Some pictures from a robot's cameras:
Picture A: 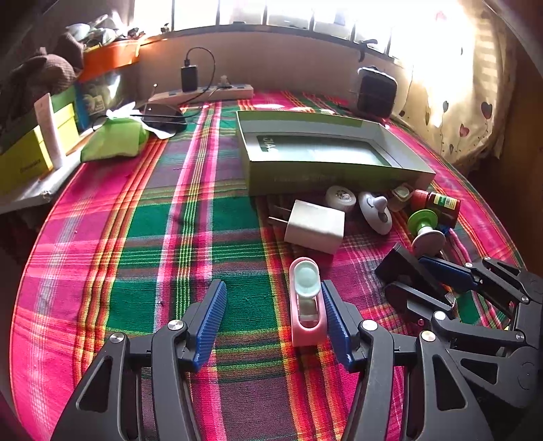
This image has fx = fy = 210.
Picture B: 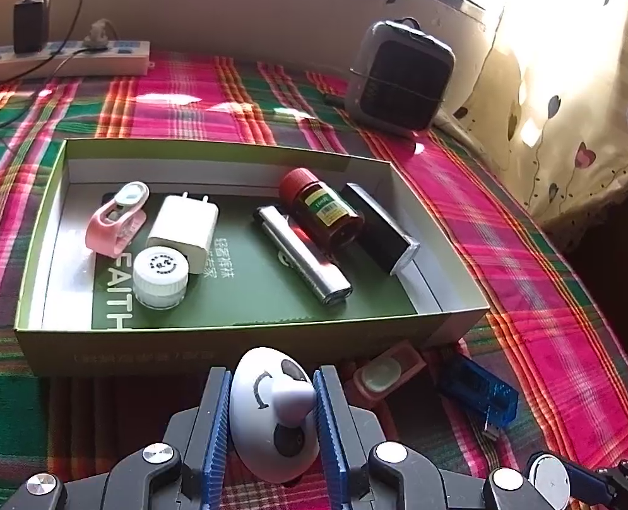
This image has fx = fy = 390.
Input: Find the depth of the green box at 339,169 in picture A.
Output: I'd say 175 mm.
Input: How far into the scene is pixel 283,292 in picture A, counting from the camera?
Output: 128 mm or so.
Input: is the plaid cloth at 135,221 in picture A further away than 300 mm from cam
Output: No.
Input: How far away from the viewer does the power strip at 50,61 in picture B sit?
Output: Its depth is about 319 mm.
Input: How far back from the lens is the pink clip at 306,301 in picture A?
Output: It's roughly 105 mm from the lens.
